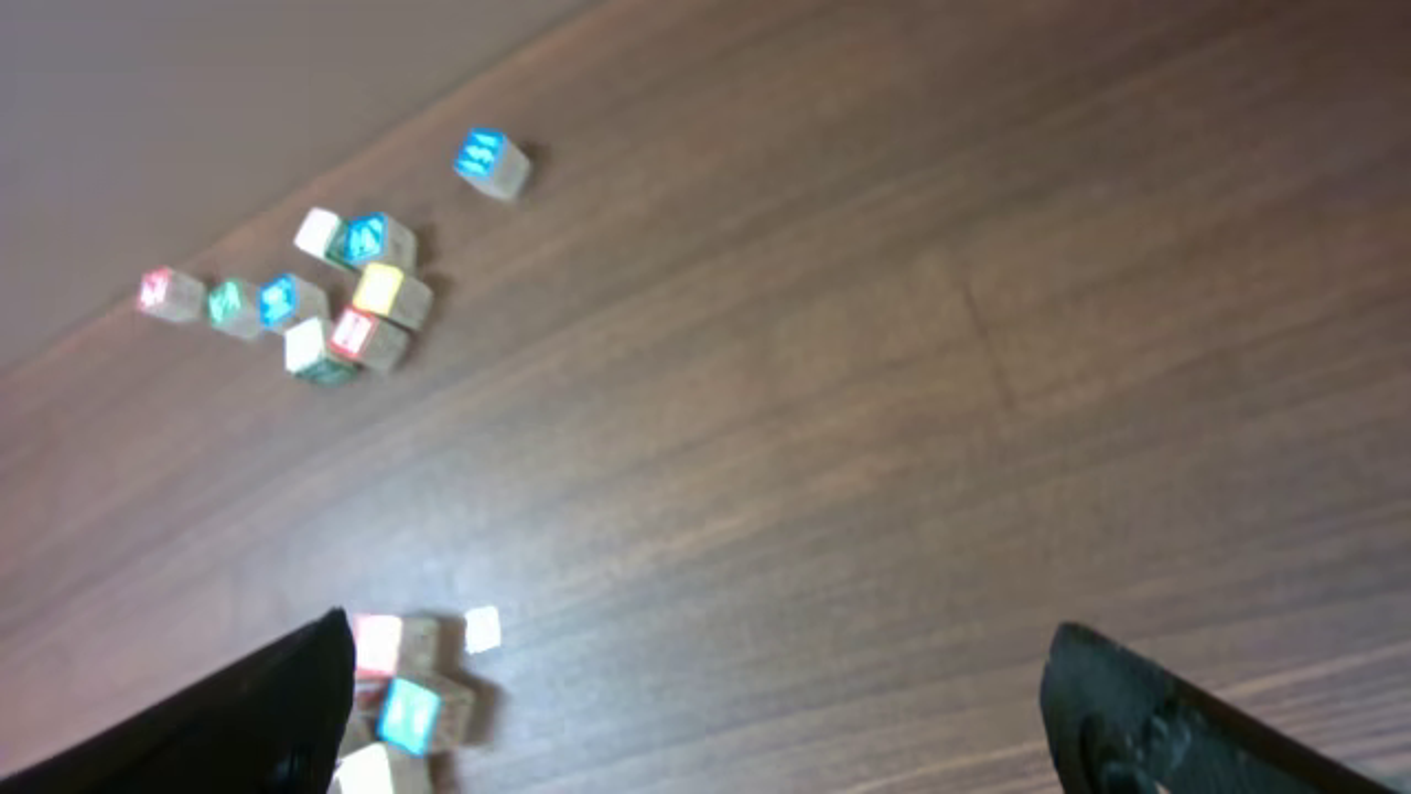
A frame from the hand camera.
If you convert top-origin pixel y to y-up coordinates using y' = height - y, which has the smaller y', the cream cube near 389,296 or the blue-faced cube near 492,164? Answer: The cream cube.
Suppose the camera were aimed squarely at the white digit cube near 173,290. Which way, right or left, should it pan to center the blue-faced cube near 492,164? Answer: Right.
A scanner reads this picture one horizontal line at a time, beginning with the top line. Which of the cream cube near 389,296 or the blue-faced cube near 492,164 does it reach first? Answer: The blue-faced cube.
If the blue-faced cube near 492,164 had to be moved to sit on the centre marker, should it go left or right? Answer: Right.
